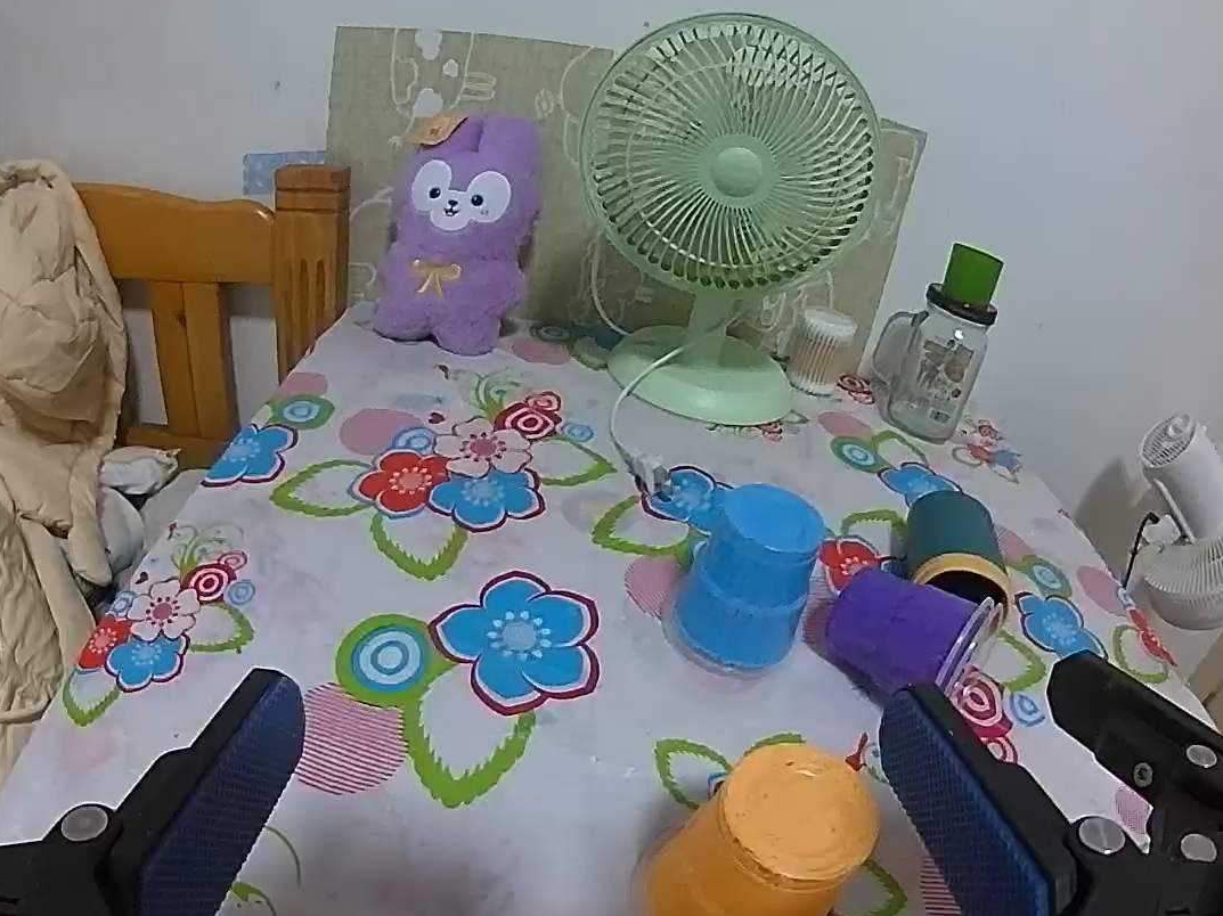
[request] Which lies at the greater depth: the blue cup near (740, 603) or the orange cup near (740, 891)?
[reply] The blue cup.
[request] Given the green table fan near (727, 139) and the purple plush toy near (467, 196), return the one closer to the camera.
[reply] The green table fan.
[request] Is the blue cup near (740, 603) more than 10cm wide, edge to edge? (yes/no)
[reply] No.
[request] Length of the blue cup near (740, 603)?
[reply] 9.5cm.
